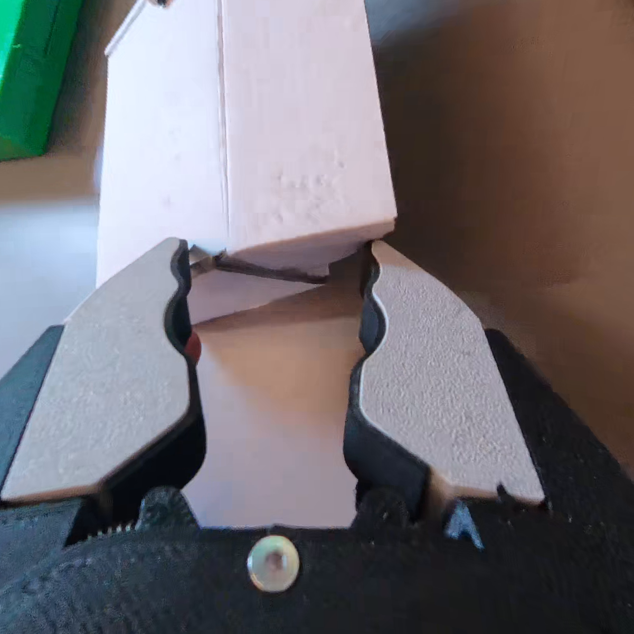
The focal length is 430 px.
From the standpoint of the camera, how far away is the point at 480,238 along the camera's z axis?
0.183 metres

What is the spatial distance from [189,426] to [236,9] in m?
0.146

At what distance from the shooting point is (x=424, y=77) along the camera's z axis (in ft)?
0.655

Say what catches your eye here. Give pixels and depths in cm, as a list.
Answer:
- closed white mailer box (296,95): 12.3 cm

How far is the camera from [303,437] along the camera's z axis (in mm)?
200

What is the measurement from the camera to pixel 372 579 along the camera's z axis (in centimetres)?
5.3

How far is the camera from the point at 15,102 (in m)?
0.258

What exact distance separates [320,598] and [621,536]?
4.2 cm

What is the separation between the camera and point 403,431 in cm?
7.4

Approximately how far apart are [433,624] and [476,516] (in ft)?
0.058

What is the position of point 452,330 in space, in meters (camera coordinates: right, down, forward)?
(0.028, 0.002, 0.095)

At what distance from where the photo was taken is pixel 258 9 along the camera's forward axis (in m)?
0.134

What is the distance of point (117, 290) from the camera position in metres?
0.097

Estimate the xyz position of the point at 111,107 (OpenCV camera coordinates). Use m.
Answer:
(-0.099, -0.100, 0.184)

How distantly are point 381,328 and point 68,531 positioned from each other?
6.7cm
